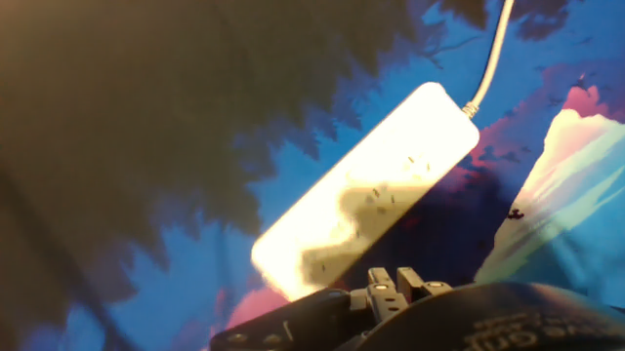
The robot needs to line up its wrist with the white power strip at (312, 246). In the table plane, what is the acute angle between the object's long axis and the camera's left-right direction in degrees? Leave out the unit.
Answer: 44
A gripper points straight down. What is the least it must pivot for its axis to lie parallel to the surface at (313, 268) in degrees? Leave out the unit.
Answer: 86
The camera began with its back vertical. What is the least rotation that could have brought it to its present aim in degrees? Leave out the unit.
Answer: 85
